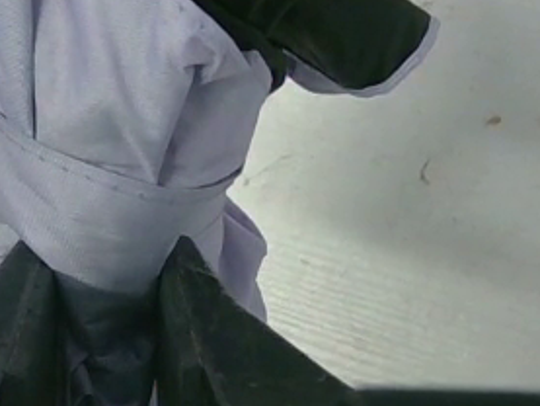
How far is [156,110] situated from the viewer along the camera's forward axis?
0.360ft

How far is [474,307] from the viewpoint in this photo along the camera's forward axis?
12.51 inches

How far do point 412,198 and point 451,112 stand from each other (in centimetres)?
3.4

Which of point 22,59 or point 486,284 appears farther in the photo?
point 486,284

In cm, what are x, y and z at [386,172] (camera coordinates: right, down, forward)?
(4.1, -1.1, 32.0)

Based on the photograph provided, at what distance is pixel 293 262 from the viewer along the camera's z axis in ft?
1.093

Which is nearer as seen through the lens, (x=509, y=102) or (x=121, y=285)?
(x=121, y=285)

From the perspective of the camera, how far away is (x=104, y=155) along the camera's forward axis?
0.114 meters

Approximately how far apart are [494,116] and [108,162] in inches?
8.60

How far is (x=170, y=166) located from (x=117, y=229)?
12 millimetres

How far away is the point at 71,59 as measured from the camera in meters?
0.111

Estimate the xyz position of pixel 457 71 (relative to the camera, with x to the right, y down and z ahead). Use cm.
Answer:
(6.4, -4.7, 31.0)

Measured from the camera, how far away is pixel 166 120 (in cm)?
11.0

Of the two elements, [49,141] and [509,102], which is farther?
[509,102]

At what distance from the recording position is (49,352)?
9.1 cm

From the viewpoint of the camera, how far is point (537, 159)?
1.006 feet

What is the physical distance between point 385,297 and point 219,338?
0.236 metres

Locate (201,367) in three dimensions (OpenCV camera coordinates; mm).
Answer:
(-7, 17, 87)

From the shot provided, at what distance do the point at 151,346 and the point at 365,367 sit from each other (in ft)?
0.694

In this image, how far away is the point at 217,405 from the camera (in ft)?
0.248
